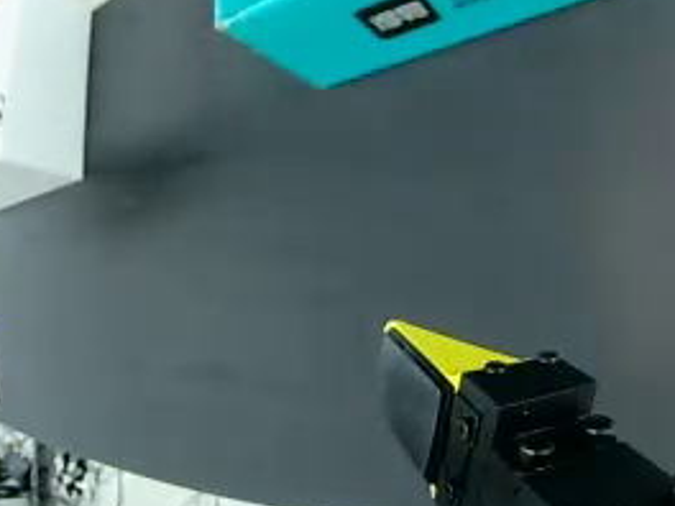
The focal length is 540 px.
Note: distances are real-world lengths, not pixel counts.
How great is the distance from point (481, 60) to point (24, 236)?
0.75m

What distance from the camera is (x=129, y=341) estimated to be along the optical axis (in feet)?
2.07

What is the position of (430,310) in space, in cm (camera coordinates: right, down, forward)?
(8.0, 5.0, 45.5)

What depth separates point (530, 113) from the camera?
0.42 metres

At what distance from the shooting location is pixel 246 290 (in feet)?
1.80

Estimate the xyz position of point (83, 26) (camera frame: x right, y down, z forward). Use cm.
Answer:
(-39.8, -35.7, 73.6)

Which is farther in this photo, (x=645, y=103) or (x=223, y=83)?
(x=223, y=83)

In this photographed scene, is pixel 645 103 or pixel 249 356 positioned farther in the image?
pixel 249 356

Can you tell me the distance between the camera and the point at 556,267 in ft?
1.33

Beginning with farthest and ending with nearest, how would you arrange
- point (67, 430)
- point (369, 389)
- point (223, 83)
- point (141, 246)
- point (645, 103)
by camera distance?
point (67, 430), point (141, 246), point (223, 83), point (369, 389), point (645, 103)

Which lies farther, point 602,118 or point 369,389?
point 369,389

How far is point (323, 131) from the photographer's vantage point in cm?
52.2

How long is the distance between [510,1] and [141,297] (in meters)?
0.51

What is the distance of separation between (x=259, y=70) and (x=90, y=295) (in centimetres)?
37.8

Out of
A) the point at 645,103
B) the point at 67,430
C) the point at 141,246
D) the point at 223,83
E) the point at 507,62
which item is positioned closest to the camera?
the point at 645,103

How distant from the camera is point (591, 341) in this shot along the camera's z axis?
1.268 ft

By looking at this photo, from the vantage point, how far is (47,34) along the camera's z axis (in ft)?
2.19

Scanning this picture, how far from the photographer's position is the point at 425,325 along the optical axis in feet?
1.49

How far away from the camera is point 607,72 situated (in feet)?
1.27

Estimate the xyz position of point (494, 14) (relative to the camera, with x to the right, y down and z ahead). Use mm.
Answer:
(140, -186, 406)

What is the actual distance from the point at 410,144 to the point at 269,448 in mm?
318

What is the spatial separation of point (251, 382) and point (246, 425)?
0.153 ft

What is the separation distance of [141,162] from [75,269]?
19.3cm
